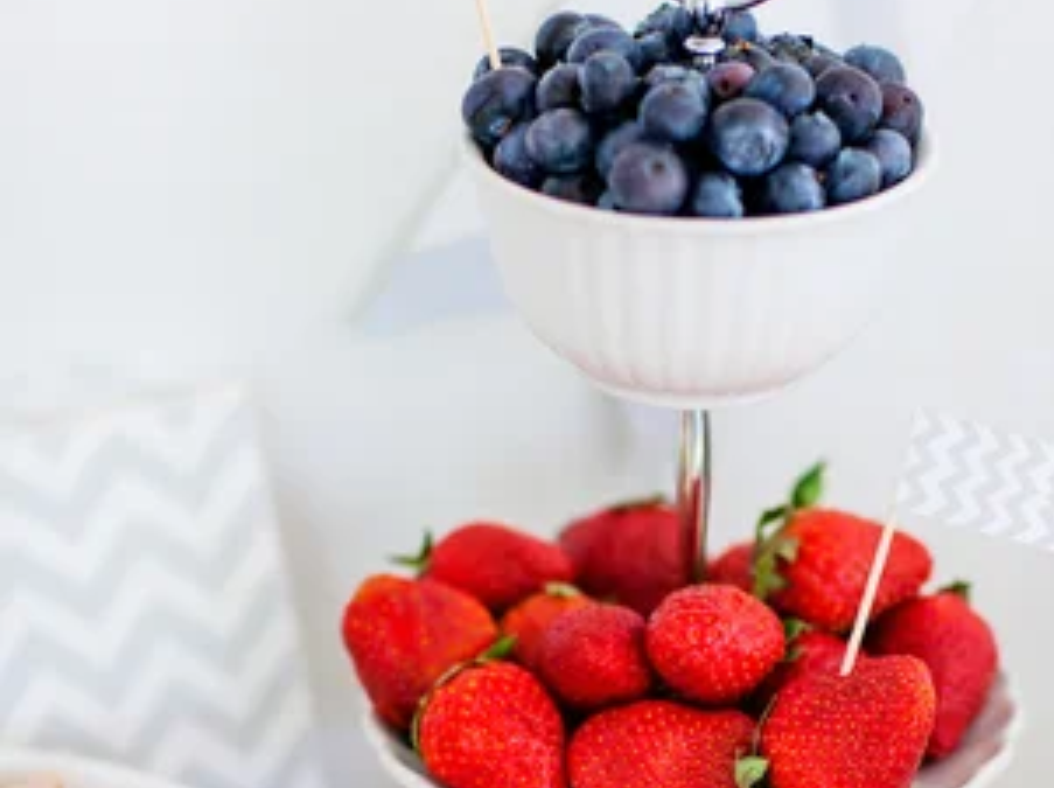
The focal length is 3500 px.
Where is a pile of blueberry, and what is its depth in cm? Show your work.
Location: (695, 117)
Edges: (463, 106), (919, 131)
Size in the image = sqrt((919 - 463)**2 + (131 - 106)**2) = 457 px
True size ~ 11.0 cm
Depth = focal length * true size / size in the image = 3500 * 11.0 / 457 = 84.2 cm
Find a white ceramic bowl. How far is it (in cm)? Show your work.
Location: (695, 288)
Edges: (505, 285), (884, 288)
Size in the image = sqrt((884 - 505)**2 + (288 - 285)**2) = 379 px
True size ~ 9.3 cm
Depth = focal length * true size / size in the image = 3500 * 9.3 / 379 = 85.9 cm
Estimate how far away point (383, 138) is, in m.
1.046
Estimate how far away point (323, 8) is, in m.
1.026
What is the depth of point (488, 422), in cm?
110.0
